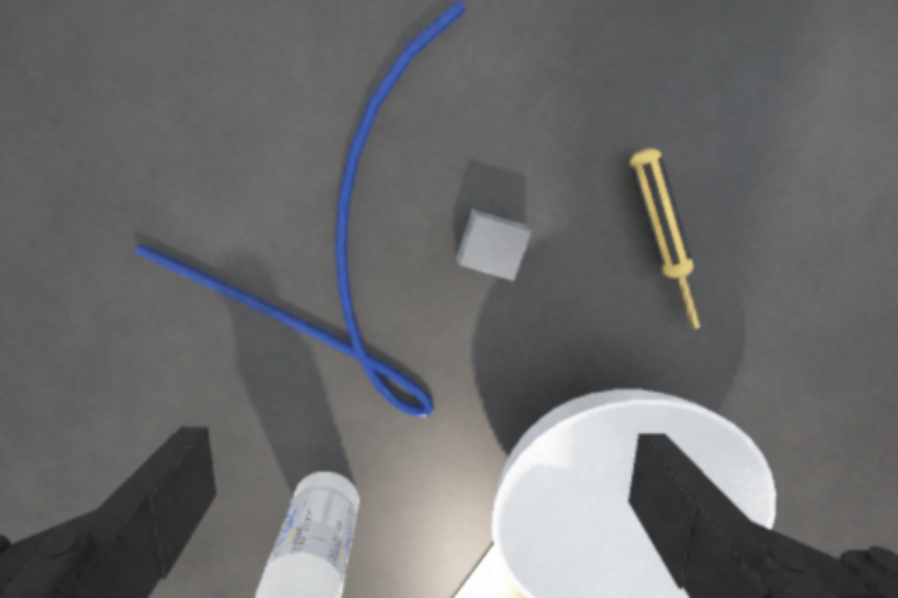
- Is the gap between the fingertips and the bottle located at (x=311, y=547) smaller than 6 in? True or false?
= False
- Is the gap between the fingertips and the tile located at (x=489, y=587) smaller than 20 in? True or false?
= True
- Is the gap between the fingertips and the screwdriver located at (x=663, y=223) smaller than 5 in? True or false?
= False
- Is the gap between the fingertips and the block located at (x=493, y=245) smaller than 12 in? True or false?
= True
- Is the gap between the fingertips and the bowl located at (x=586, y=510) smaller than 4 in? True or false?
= False
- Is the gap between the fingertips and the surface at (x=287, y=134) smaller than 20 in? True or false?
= True
